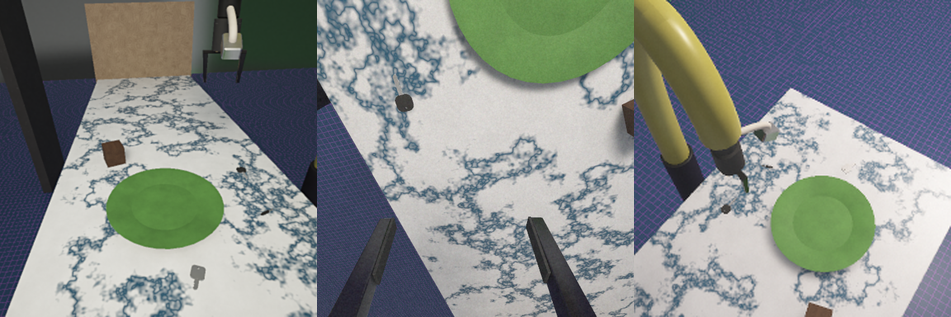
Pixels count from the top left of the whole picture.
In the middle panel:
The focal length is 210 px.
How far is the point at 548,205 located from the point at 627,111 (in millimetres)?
212

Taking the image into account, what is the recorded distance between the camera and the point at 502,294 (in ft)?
2.031

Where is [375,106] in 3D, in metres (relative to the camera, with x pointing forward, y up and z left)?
(0.311, 0.078, 0.151)

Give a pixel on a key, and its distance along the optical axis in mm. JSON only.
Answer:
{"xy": [402, 98], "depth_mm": 304}

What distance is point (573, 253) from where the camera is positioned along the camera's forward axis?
53.0cm

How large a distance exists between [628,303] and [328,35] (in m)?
0.971

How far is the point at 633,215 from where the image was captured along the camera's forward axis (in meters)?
0.471

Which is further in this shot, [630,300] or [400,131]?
[630,300]

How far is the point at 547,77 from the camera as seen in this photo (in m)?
0.294

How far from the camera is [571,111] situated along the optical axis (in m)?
0.338

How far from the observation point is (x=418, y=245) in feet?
1.589

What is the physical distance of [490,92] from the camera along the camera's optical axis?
1.028 ft

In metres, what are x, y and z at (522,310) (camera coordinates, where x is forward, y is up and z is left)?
(0.673, -0.471, -0.144)

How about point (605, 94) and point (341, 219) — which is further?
point (341, 219)

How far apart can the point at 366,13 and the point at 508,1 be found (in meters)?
0.173

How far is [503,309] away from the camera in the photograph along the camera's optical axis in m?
0.666

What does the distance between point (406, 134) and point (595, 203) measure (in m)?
0.391

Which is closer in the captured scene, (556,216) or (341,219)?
(556,216)
